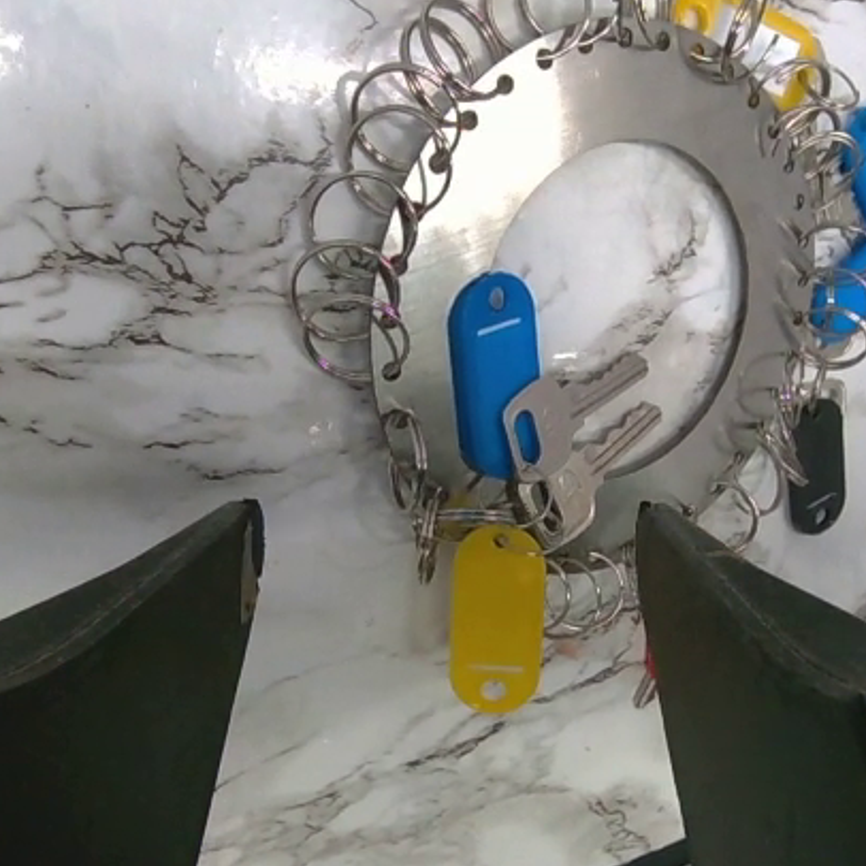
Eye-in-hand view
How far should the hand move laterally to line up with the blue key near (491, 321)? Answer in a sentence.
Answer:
The side-to-side move that centers the gripper on the blue key near (491, 321) is 0.009 m to the right.
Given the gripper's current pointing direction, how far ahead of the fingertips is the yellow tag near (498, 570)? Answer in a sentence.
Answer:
Depth-wise, along the approach, the yellow tag near (498, 570) lies in front of the fingers by 0.017 m.
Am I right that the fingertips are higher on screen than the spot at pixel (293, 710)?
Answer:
Yes.
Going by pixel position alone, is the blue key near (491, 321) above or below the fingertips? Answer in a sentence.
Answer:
In the image, the blue key near (491, 321) is above the fingertips.
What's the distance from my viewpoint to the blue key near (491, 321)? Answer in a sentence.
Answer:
From where the picture was taken, the blue key near (491, 321) is about 0.188 m away.
